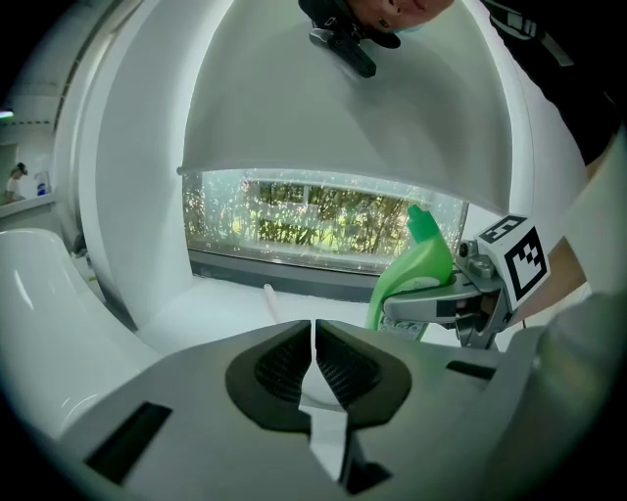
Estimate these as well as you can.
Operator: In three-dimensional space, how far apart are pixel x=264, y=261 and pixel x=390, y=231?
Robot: approx. 45.2 centimeters
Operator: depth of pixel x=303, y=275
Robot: approx. 41.6 centimeters
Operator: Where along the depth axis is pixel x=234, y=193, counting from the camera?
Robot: approx. 51.4 centimeters
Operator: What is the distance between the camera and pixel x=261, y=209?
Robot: approx. 52.4 centimeters
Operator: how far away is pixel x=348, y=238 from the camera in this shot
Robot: approx. 52.2 centimeters
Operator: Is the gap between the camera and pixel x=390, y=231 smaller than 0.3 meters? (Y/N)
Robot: N
